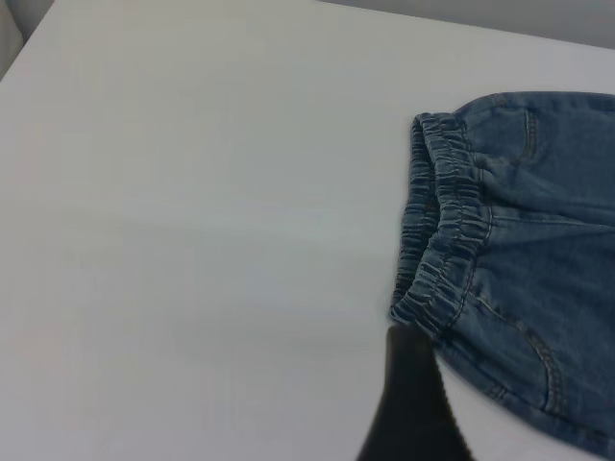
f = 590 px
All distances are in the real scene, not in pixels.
the spot at pixel 58,205 to the spot at pixel 508,90 dist ... 47.7 cm
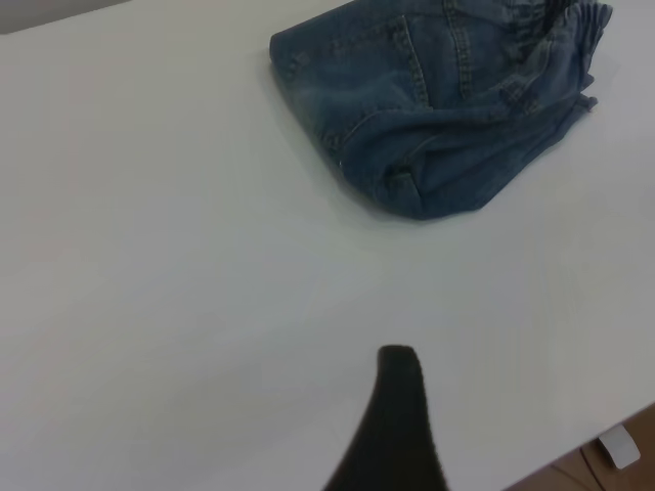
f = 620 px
the spot at pixel 320,441 to the spot at pixel 611,301 dist ... 26.4 cm
